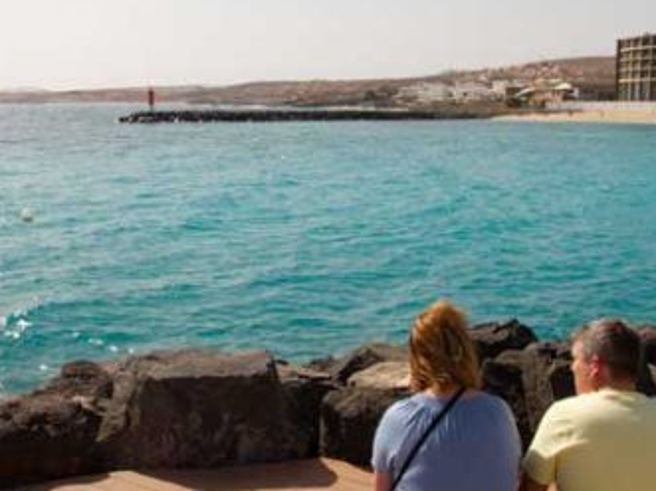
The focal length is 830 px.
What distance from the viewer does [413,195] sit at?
118 ft

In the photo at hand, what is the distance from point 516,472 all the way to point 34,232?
23.7 meters

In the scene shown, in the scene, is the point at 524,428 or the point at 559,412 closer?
the point at 559,412

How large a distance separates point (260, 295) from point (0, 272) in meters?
6.63

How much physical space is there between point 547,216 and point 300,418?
2475 centimetres

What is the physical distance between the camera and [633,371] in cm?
365

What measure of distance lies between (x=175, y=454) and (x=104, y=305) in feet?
37.6

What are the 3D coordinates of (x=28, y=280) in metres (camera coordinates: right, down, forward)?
(-6.90, 0.80, 18.69)

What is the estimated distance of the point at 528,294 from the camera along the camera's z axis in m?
18.4

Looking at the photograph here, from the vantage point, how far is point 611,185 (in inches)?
1582

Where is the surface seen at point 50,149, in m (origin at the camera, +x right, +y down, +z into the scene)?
(-22.62, -7.81, 65.74)

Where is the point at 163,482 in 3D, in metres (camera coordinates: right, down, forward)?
(-1.09, 1.55, 5.46)

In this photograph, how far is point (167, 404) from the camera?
567 centimetres

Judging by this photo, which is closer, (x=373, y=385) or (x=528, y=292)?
(x=373, y=385)

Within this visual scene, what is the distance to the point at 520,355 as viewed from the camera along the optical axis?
6970mm

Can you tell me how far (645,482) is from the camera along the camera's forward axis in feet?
11.9

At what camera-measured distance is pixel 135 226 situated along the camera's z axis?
26.6 meters

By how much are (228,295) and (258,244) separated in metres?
6.00

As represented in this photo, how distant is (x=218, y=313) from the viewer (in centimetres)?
1627

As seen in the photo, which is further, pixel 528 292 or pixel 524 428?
pixel 528 292

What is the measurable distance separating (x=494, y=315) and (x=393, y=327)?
2.30 meters

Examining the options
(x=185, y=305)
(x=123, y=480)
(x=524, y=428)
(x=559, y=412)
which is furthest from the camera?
(x=185, y=305)

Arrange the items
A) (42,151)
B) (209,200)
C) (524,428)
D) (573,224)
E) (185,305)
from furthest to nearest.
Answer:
(42,151) > (209,200) > (573,224) > (185,305) > (524,428)
